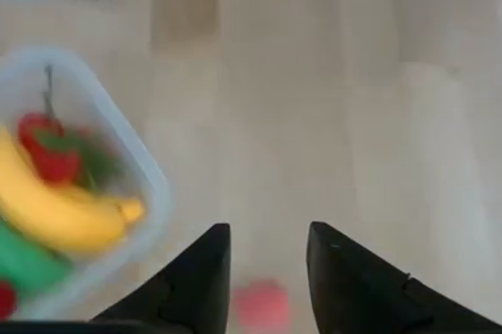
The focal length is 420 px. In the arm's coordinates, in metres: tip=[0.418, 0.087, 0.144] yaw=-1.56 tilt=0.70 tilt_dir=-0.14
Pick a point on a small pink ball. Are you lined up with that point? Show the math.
Small pink ball: at (263, 310)
Spot straight below the gripper: (219, 283)
Offset right in the picture ≈ 0.023 m
Offset up in the picture ≈ -0.015 m
Picture right, in the arm's axes = (cos(yaw), sin(yaw)) = (cos(-1.56), sin(-1.56)) = (0.011, -1.000)
Picture up, in the arm's axes = (-sin(yaw), cos(yaw)) = (1.000, 0.011)
Move = offset right × picture right + offset up × picture up = 0.023 × (0.011, -1.000) + (-0.015) × (1.000, 0.011) = (-0.015, -0.023) m
Goal = tip + move = (0.418, 0.087) + (-0.015, -0.023) = (0.403, 0.064) m
Length of the move = √((-0.015)² + (-0.023)²) = 0.027 m
Lined up (within 0.02 m)? 0.027 ≥ 0.02, so no
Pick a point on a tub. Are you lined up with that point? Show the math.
Tub: at (145, 177)
Spot straight below the gripper: (219, 283)
Offset right in the picture ≈ -0.047 m
Offset up in the picture ≈ 0.063 m
Picture right, in the arm's axes = (cos(yaw), sin(yaw)) = (cos(-1.56), sin(-1.56)) = (0.011, -1.000)
Picture up, in the arm's axes = (-sin(yaw), cos(yaw)) = (1.000, 0.011)
Move = offset right × picture right + offset up × picture up = -0.047 × (0.011, -1.000) + 0.063 × (1.000, 0.011) = (0.062, 0.048) m
Goal = tip + move = (0.418, 0.087) + (0.062, 0.048) = (0.480, 0.135) m
Length of the move = √(0.062² + 0.048²) = 0.078 m
Lined up (within 0.02 m)? 0.078 ≥ 0.02, so no
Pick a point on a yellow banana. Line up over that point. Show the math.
Yellow banana: at (55, 204)
Spot straight below the gripper: (219, 283)
Offset right in the picture ≈ -0.090 m
Offset up in the picture ≈ 0.035 m
Picture right, in the arm's axes = (cos(yaw), sin(yaw)) = (cos(-1.56), sin(-1.56)) = (0.011, -1.000)
Picture up, in the arm's axes = (-sin(yaw), cos(yaw)) = (1.000, 0.011)
Move = offset right × picture right + offset up × picture up = -0.090 × (0.011, -1.000) + 0.035 × (1.000, 0.011) = (0.034, 0.090) m
Goal = tip + move = (0.418, 0.087) + (0.034, 0.090) = (0.452, 0.177) m
Length of the move = √(0.034² + 0.090²) = 0.096 m
Lined up before the move (within 0.02 m)? 0.096 ≥ 0.02, so no
